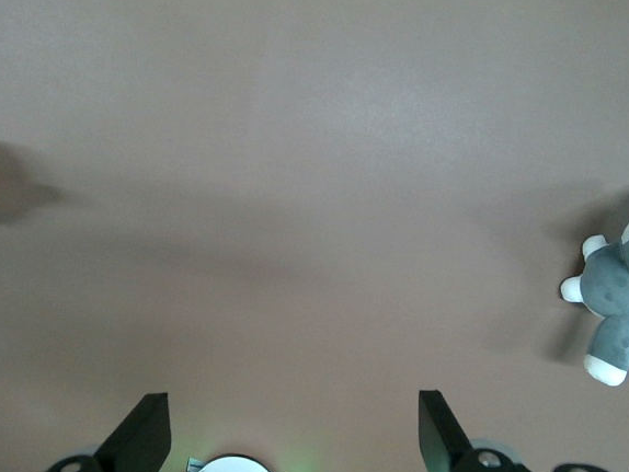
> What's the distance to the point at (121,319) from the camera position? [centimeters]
roughly 68.0 cm
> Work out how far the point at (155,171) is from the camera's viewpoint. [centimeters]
roughly 63.3 cm
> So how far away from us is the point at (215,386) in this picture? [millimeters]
roughly 702 mm
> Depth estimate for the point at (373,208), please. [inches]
roughly 25.3 in
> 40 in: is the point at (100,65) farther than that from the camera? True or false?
false
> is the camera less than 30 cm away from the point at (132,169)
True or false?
false
